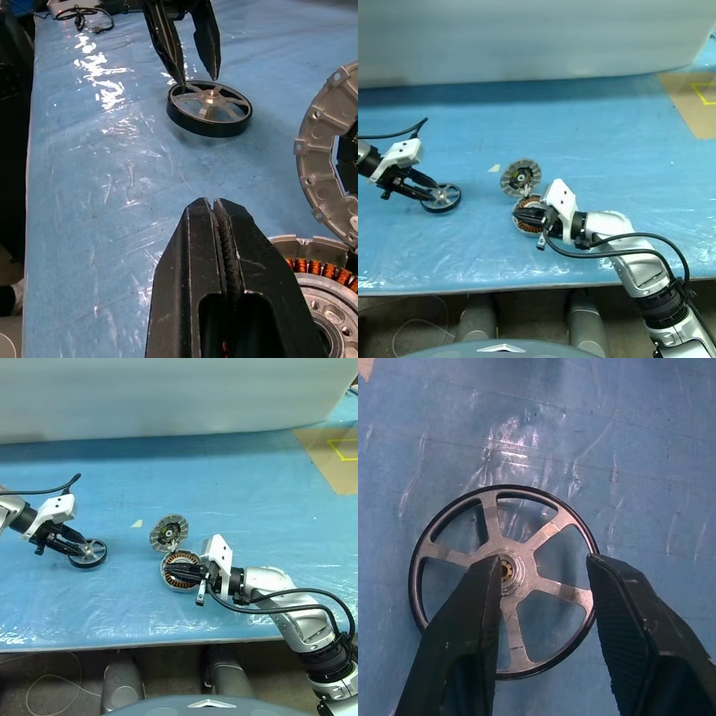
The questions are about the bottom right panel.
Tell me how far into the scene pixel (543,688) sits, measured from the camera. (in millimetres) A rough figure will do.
Its depth is about 128 millimeters.

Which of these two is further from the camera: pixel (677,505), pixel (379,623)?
Pixel (677,505), it's more distant.

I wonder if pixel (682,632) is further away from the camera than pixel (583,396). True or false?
False.

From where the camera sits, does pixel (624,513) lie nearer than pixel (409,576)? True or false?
False.

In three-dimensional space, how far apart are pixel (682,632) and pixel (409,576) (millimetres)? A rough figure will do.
Close to 107 millimeters.

